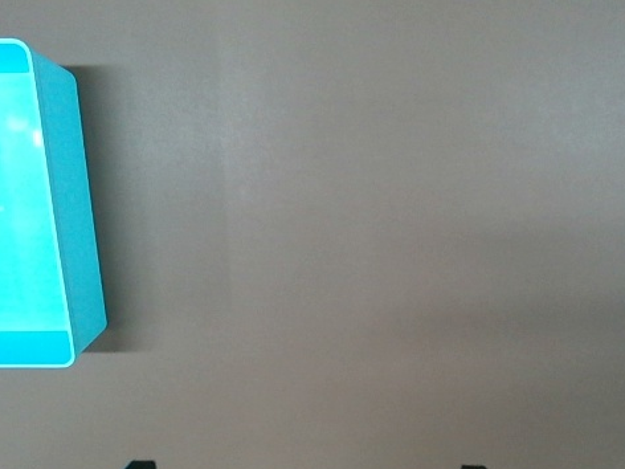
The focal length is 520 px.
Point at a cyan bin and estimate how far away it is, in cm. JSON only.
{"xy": [7, 261], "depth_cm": 61.8}
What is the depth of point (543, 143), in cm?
58.1
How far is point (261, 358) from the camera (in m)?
0.644
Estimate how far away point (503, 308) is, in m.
0.628
